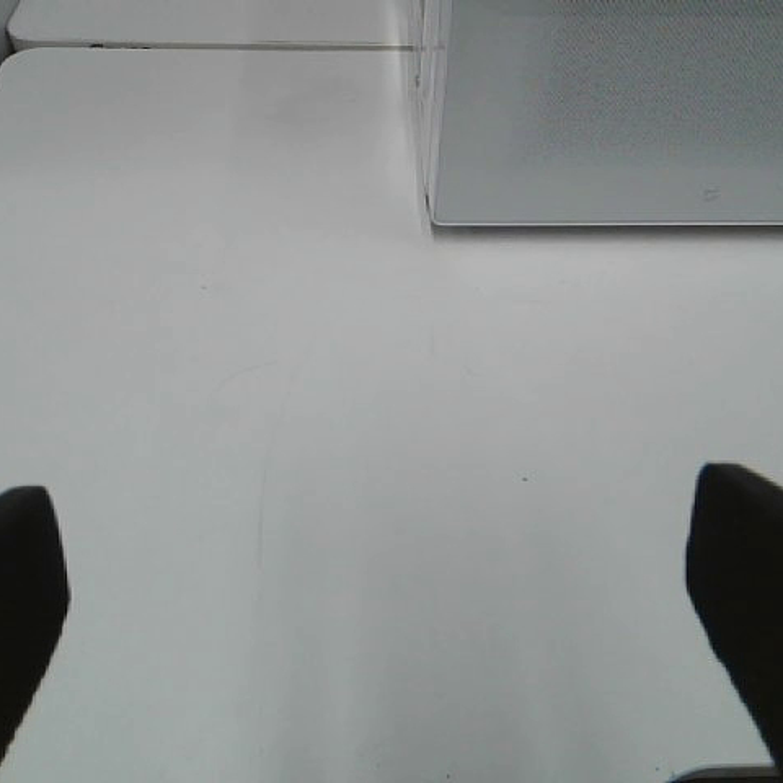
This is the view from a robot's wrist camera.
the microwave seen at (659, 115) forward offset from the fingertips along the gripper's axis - 0.381 m.
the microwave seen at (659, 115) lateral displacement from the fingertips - 0.167 m right.
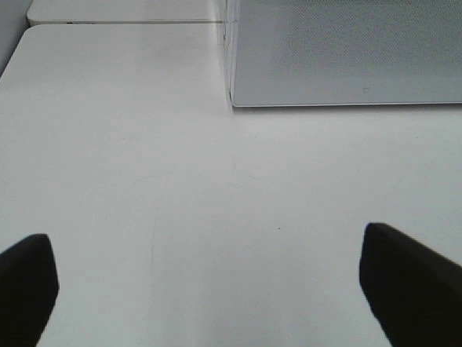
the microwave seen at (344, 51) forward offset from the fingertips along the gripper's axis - 0.382 m.
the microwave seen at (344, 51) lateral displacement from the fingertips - 0.167 m right.
